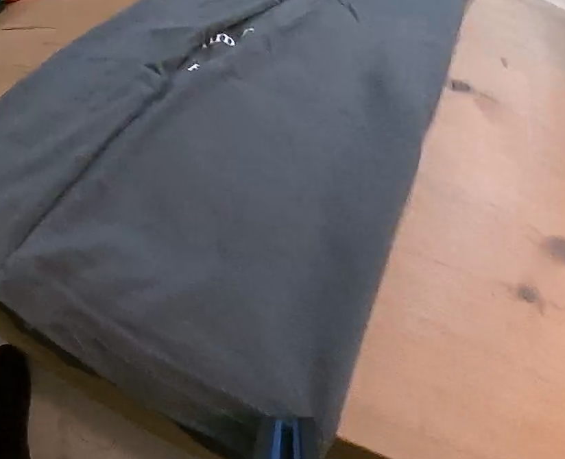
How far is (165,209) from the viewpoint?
172 mm

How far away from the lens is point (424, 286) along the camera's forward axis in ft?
0.537

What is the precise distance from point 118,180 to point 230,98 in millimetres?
76

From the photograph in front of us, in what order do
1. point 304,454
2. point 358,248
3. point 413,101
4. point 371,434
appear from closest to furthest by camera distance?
1. point 304,454
2. point 371,434
3. point 358,248
4. point 413,101

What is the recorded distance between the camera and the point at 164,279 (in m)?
0.150

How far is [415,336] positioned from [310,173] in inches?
3.33

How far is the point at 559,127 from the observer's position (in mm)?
250

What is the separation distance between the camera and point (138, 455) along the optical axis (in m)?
0.525

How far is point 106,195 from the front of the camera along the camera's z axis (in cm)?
17.6

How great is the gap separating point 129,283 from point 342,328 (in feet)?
0.259

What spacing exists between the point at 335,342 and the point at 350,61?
7.38 inches

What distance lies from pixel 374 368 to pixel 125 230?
0.363ft

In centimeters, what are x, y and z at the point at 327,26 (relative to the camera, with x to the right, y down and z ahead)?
(3.2, -15.1, 28.5)

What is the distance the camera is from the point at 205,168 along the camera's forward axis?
0.188 metres

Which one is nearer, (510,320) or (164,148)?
(510,320)

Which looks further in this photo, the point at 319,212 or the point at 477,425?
the point at 319,212

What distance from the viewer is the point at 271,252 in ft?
0.533

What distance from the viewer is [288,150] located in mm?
198

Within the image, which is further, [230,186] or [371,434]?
[230,186]

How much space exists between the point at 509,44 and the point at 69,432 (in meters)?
0.751

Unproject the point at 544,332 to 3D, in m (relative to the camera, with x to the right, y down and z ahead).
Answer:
(0.112, 0.039, 0.152)

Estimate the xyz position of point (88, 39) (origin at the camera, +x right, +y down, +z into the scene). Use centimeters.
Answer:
(-14.1, -14.9, 27.1)

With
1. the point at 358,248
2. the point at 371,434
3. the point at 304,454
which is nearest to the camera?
the point at 304,454
